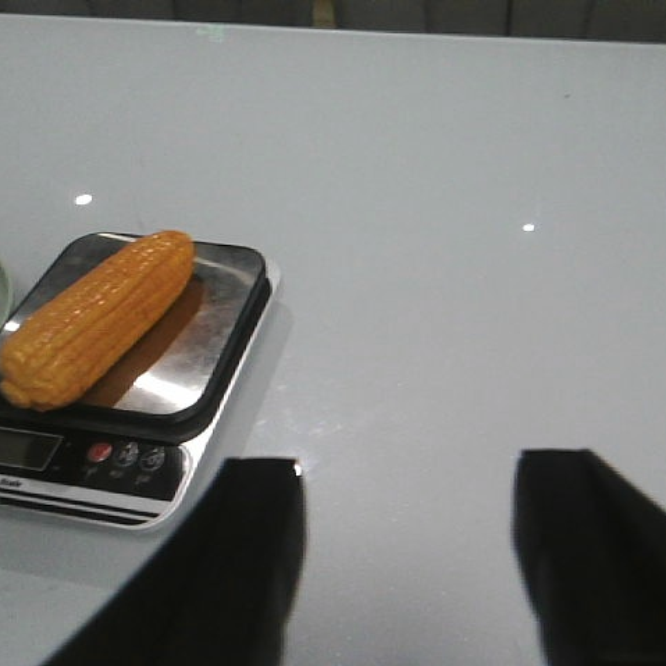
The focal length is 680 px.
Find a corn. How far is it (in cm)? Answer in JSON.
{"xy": [68, 344], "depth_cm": 34.4}
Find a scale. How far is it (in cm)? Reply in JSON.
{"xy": [111, 459], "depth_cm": 35.2}
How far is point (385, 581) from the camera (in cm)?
32.7
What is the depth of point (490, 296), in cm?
46.8
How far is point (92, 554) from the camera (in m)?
0.340
